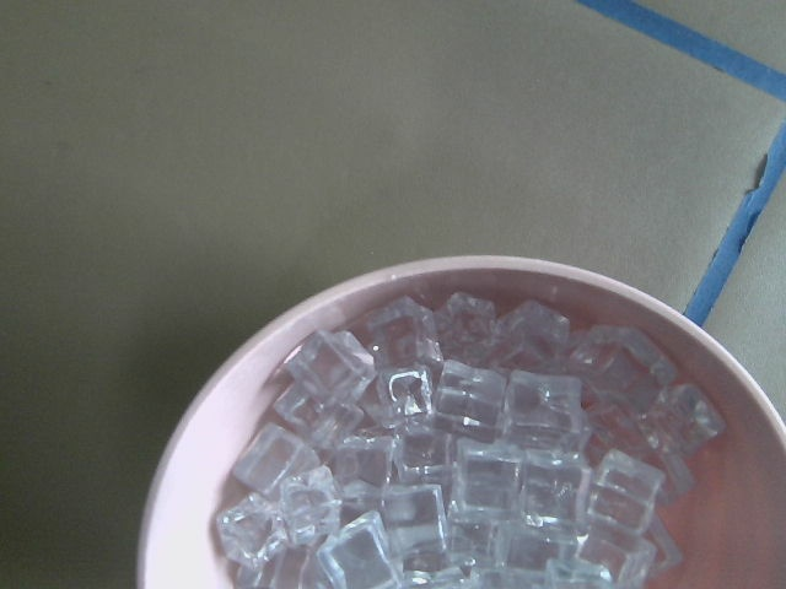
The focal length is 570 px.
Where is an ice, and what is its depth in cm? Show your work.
Pixel: (353, 555)
Edges: (325, 570), (389, 548)
Apparent size = √((389 − 325)² + (570 − 548)²) = 68 px
Real size ≈ 2.4 cm
Depth = focal length × real size ÷ apparent size = 570 × 2.4 ÷ 68 = 20.1 cm
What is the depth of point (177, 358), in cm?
26.5
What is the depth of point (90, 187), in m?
0.258
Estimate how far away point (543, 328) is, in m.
0.210
